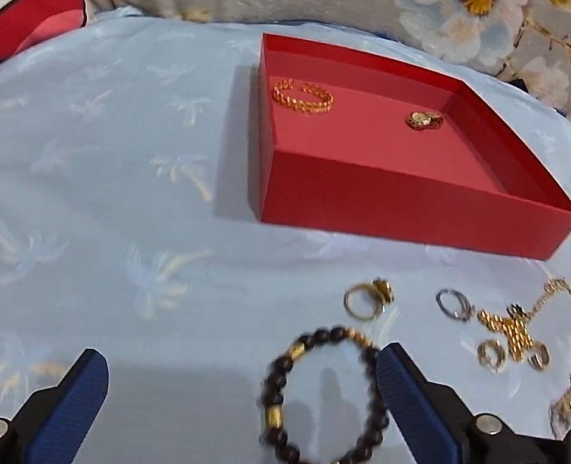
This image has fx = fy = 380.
the spot at (210, 80) distance from viewpoint	33.9 centimeters
distance from camera to the spot at (529, 168)	28.0 centimeters
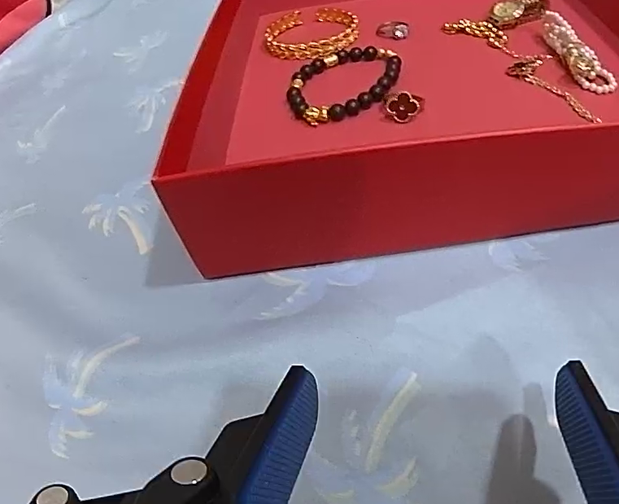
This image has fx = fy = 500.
the spot at (179, 247) distance from viewpoint	19.9 centimeters
distance from camera to the spot at (106, 346)	17.3 centimeters
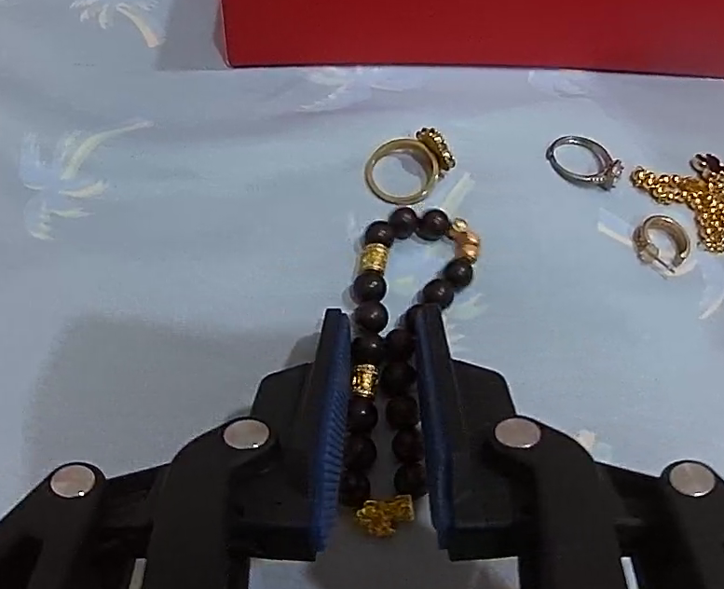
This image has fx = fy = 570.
the spot at (310, 130) distance from viewpoint	16.5 centimeters
distance from camera to the spot at (170, 19)	19.2 centimeters
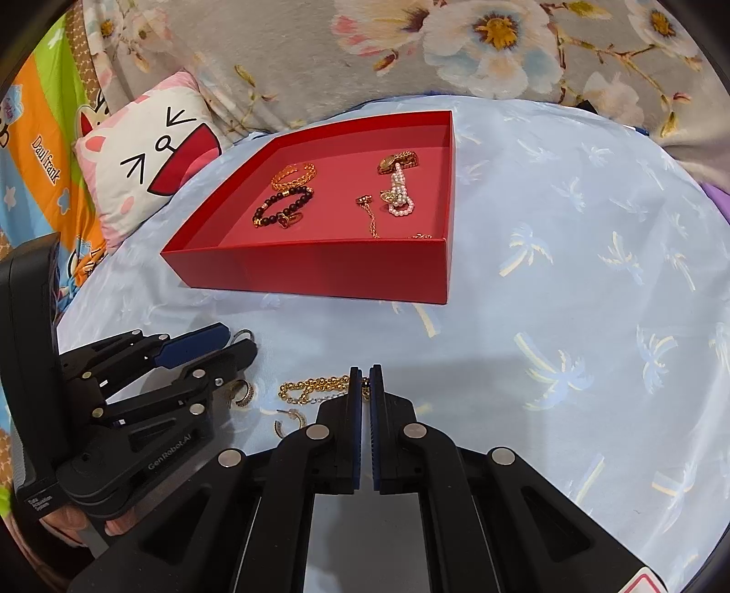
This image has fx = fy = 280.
the spot at (207, 136) distance from viewpoint	45.5 centimeters
distance from camera to the spot at (243, 387)	15.9 centimeters
